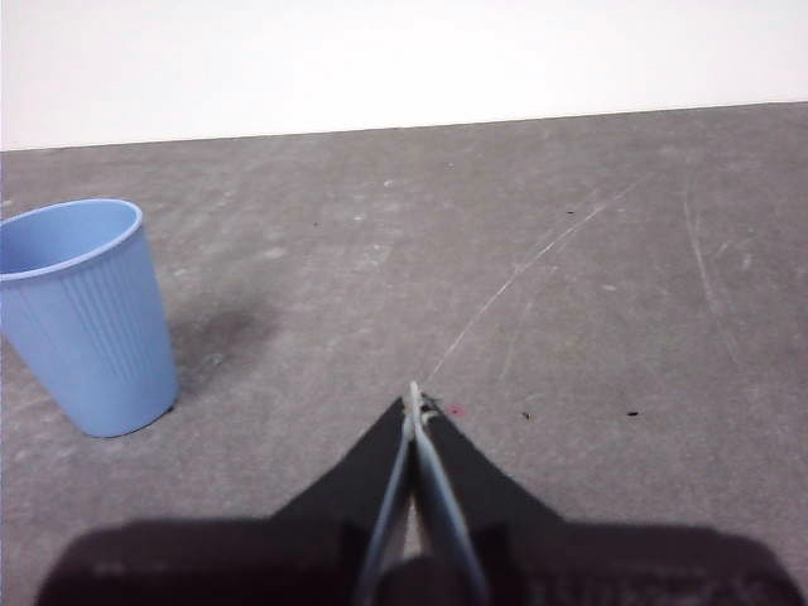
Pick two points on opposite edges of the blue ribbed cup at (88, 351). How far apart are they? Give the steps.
True size ≈ 12.3 cm
Edge pixels: (56, 205), (107, 436)
Apparent size = √((107 − 56)² + (436 − 205)²) = 237 px
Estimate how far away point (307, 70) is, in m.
0.702
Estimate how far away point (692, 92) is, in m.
0.680
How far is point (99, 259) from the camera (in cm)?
24.8
